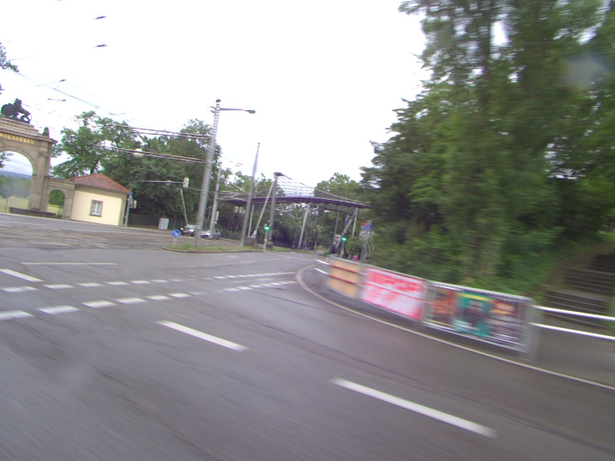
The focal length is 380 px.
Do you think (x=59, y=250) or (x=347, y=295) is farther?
(x=59, y=250)

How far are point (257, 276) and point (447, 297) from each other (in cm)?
799

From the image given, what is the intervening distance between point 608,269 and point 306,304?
1489 centimetres

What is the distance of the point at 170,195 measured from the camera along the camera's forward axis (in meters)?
47.9

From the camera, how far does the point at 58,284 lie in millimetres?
7442

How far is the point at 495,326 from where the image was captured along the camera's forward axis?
7302mm

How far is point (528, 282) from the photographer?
557 inches

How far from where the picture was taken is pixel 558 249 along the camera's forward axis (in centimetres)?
1894

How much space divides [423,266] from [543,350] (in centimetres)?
938

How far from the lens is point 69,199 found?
132ft

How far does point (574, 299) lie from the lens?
41.5 ft

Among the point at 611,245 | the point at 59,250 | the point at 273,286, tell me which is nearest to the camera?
the point at 273,286

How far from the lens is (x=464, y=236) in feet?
45.9

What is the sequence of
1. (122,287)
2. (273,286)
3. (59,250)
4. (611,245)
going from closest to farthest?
(122,287), (273,286), (59,250), (611,245)

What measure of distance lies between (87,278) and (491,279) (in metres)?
12.4

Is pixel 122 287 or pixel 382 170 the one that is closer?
pixel 122 287

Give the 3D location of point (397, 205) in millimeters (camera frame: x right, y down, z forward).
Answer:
(5118, -1355, 21954)

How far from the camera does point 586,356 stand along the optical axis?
7829mm

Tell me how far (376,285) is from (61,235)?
17.3 m

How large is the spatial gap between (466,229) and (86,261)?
1292cm

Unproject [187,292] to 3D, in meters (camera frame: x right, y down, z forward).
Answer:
(-2.80, 1.41, 8.73)

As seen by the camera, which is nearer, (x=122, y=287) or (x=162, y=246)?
(x=122, y=287)

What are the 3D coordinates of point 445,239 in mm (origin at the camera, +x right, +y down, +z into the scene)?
(6301, 414, 17615)
